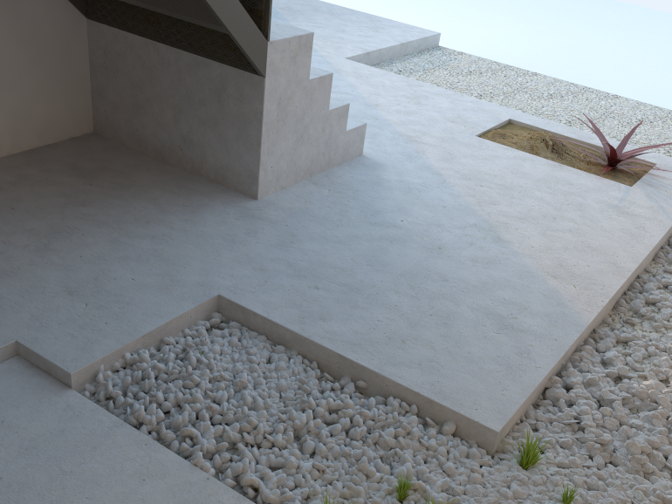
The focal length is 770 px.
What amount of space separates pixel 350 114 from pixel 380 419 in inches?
116

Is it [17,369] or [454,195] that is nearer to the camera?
[17,369]

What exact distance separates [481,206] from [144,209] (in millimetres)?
1689

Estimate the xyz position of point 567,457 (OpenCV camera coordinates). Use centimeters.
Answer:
(77, 68, 249)

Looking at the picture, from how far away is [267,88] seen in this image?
3544 millimetres

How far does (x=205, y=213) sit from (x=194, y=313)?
0.81m

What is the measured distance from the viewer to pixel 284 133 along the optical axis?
377cm

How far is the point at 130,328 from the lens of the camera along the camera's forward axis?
2.70 meters

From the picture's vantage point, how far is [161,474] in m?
2.17

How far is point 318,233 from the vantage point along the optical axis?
3.54 m

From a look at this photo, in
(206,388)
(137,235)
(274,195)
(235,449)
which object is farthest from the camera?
(274,195)

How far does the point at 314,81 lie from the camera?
151 inches

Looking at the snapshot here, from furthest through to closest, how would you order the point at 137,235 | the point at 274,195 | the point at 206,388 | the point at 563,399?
the point at 274,195 > the point at 137,235 > the point at 563,399 > the point at 206,388

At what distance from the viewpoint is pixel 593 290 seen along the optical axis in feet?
11.0

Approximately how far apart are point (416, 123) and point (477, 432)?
298 centimetres

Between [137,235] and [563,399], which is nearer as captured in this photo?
[563,399]

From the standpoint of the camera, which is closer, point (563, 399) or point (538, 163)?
point (563, 399)

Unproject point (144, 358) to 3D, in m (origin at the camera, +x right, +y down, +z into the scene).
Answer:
(-0.65, 0.36, 2.61)

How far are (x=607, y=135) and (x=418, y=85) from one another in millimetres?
1422

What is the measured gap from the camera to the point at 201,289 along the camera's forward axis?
298cm

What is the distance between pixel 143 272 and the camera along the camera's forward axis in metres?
3.05

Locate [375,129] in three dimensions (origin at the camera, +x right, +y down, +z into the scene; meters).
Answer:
(0.25, -0.75, 4.89)

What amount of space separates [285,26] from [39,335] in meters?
1.89
